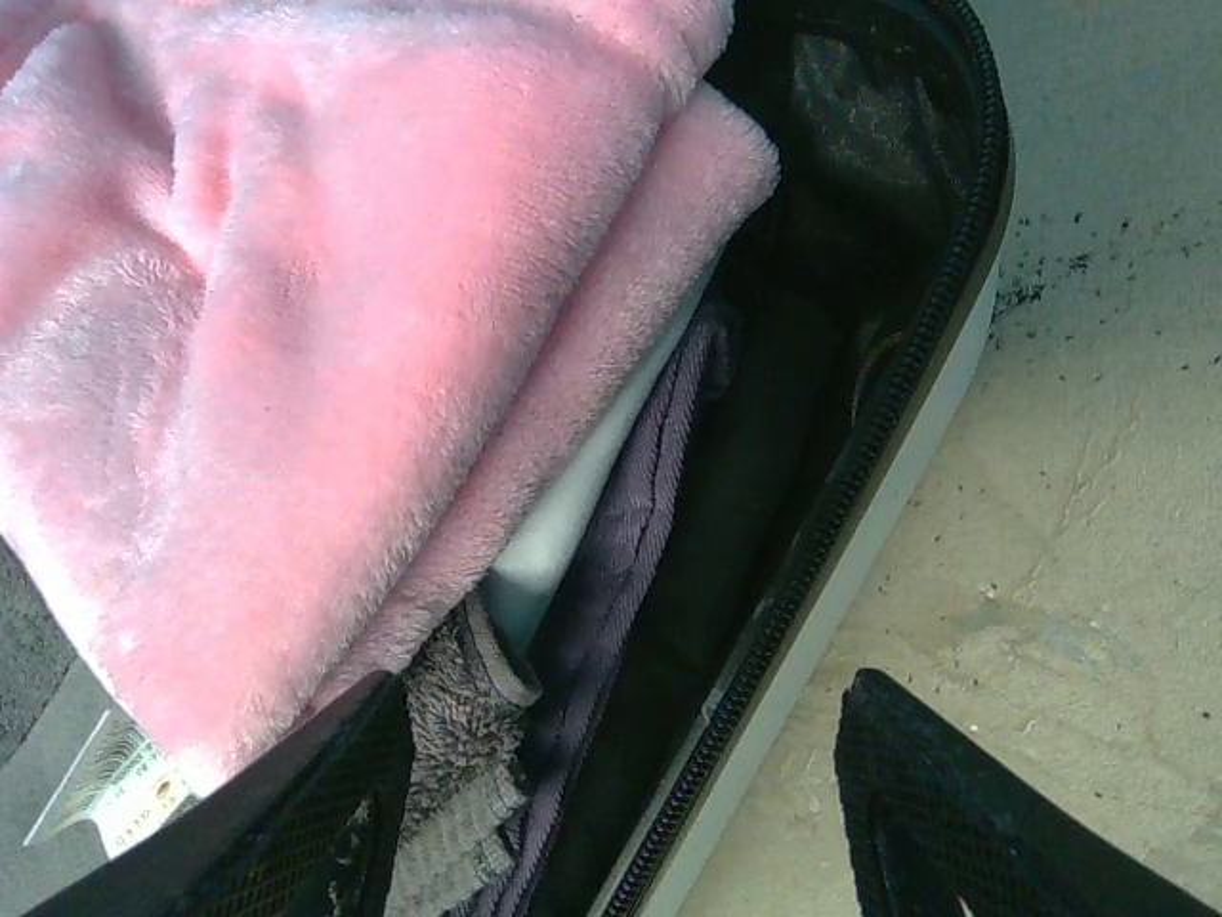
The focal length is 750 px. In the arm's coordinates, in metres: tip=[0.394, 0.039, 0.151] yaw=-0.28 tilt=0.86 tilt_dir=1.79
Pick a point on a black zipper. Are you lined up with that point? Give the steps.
Black zipper: pixel (816, 545)
Where the gripper would land if it went straight down: (731, 691)
Offset right in the picture ≈ 0.016 m
Offset up in the picture ≈ 0.023 m
Picture right, in the arm's axes = (cos(yaw), sin(yaw)) = (cos(-0.28), sin(-0.28)) = (0.961, -0.276)
Picture up, in the arm's axes = (-sin(yaw), cos(yaw)) = (0.276, 0.961)
Move = offset right × picture right + offset up × picture up = 0.016 × (0.961, -0.276) + 0.023 × (0.276, 0.961) = (0.022, 0.018) m
Goal = tip + move = (0.394, 0.039) + (0.022, 0.018) = (0.416, 0.057) m
Length of the move = √(0.022² + 0.018²) = 0.028 m
Lined up (within 0.02 m)? 0.028 ≥ 0.02, so no
